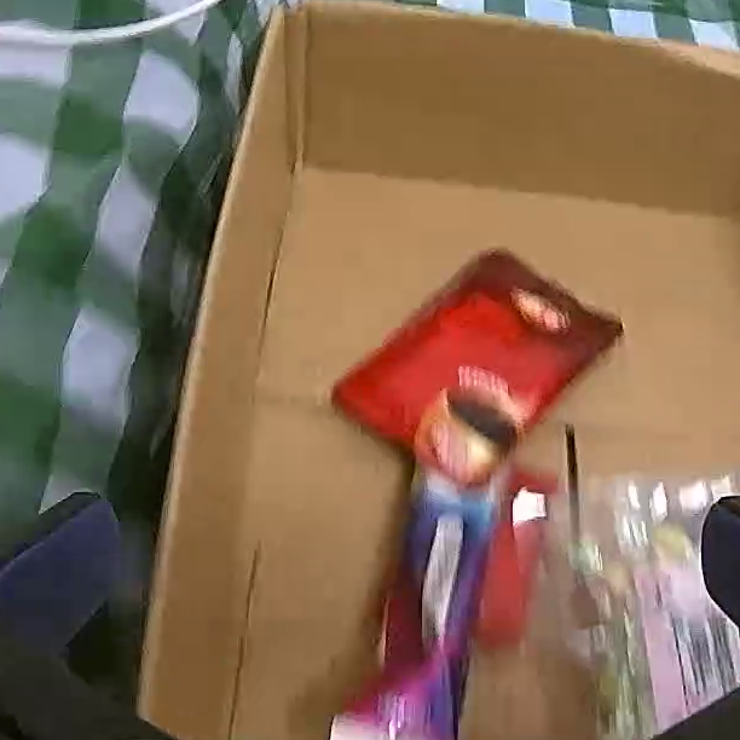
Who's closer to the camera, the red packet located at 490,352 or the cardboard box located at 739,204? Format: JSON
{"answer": "red packet"}

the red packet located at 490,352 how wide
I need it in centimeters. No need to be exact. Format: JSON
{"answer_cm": 7}

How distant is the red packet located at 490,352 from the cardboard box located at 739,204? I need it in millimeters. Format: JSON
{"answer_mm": 169}

